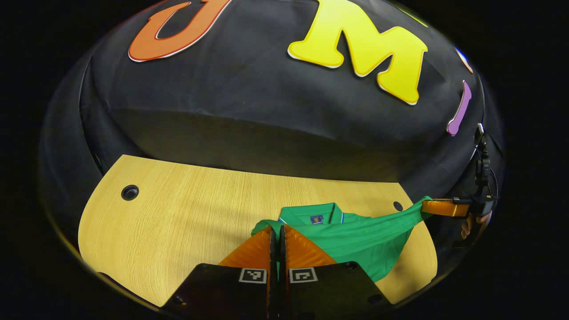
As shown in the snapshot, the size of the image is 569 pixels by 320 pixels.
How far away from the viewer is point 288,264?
0.187 ft

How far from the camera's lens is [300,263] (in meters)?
0.058

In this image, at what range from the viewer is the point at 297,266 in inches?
2.17

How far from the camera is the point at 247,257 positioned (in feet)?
0.209

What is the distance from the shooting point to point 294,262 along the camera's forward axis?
5.9cm

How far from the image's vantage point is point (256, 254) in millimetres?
68

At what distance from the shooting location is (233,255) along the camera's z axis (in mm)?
66
